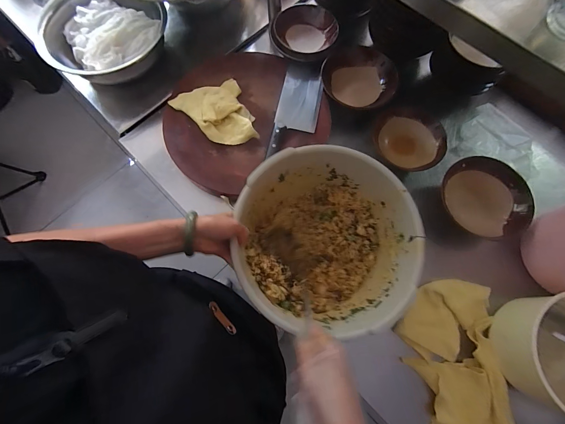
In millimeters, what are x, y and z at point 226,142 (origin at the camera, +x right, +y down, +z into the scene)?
(-132, -162, 653)

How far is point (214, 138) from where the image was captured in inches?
25.74

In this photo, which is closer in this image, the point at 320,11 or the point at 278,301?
the point at 278,301

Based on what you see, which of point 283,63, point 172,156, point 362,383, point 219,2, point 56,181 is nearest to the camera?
point 362,383

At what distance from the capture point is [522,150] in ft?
2.253

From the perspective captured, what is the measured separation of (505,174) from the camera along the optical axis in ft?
2.046

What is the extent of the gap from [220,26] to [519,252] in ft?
3.119

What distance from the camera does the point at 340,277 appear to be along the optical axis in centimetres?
56.0

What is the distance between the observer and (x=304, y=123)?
661 millimetres

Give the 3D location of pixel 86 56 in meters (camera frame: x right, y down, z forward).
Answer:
(-0.485, -0.385, 0.693)

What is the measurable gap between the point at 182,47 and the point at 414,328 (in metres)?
0.926

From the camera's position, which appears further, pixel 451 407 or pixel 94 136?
pixel 94 136

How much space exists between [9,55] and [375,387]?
246.7cm

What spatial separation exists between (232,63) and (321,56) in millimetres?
236

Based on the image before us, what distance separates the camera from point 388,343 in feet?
1.878

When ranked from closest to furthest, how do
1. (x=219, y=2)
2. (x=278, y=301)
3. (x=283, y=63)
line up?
(x=278, y=301)
(x=283, y=63)
(x=219, y=2)

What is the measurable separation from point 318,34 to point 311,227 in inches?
21.22

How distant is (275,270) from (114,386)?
0.341m

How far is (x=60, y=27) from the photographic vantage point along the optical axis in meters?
0.745

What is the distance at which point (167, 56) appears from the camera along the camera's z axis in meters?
0.801

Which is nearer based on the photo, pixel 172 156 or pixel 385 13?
pixel 172 156

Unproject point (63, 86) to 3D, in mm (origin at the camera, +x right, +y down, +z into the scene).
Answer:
(-1433, -826, 1836)

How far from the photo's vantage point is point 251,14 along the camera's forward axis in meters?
0.965
